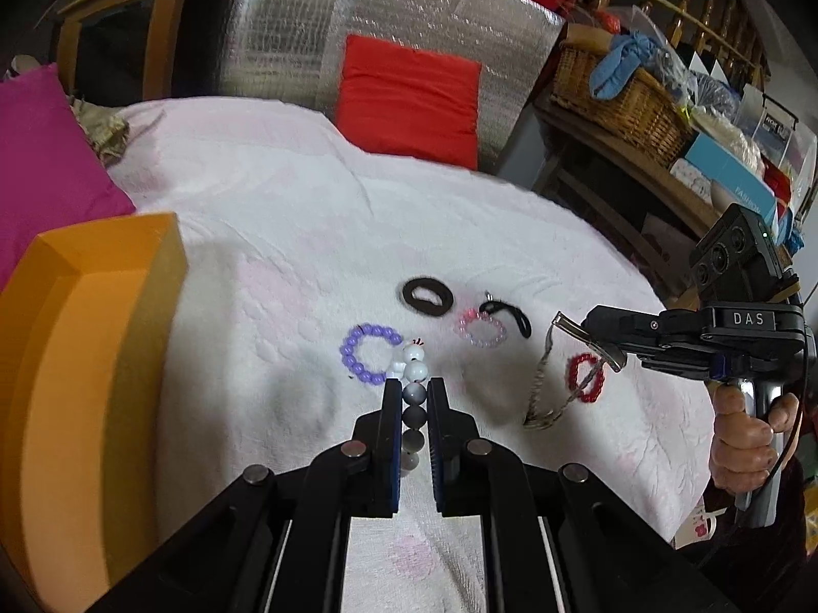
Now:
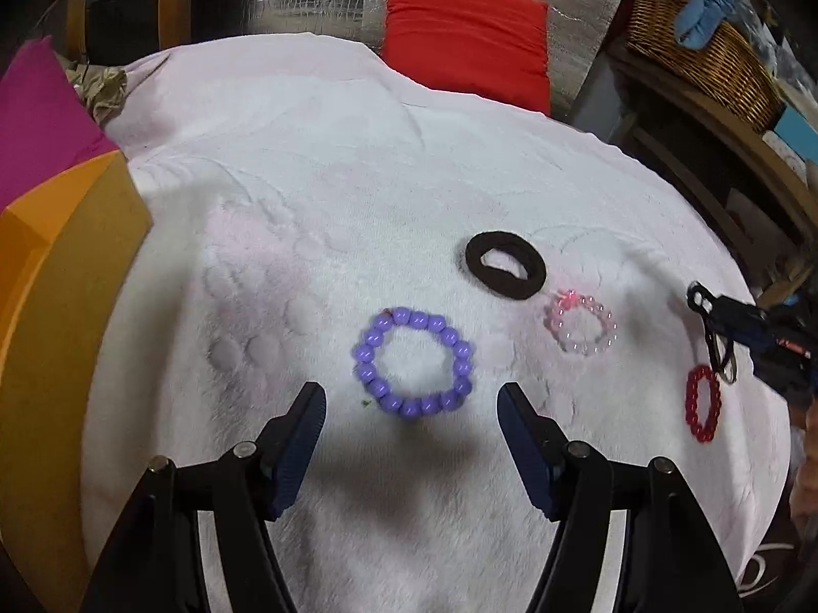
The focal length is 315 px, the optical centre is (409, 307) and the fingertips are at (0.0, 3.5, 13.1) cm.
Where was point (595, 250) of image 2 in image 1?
[493, 282]
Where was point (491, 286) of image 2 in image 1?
[419, 309]
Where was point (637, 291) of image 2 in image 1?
[523, 307]
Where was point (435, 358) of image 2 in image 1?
[388, 352]
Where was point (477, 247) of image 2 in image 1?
[409, 287]
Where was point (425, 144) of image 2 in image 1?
[373, 213]
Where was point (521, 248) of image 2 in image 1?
[437, 286]
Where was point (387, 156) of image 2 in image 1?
[348, 224]
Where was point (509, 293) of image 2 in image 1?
[430, 313]
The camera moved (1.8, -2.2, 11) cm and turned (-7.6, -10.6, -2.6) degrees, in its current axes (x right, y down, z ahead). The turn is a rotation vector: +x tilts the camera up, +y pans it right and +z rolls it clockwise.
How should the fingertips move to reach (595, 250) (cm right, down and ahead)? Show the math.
Same point in image 1: (493, 282)
Lens distortion: too large to triangulate
Estimated depth ~ 21.1 cm
Right of the camera ~ 14.5 cm
Down from the camera ~ -4.4 cm
From the fingertips = (right, down, depth) - fingertips = (14.5, -4.4, 21.1) - (0.0, 3.5, 13.1) = (14.5, -7.9, 8.0) cm
Between the fingers? no
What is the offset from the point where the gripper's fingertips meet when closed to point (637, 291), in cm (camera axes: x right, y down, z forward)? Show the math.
Same point in image 1: (523, 307)
Lens distortion: too large to triangulate
Estimated depth ~ 19.4 cm
Right of the camera ~ 17.4 cm
Down from the camera ~ -1.2 cm
From the fingertips = (right, down, depth) - fingertips = (17.4, -1.2, 19.4) - (0.0, 3.5, 13.1) = (17.4, -4.7, 6.3) cm
Between the fingers? no
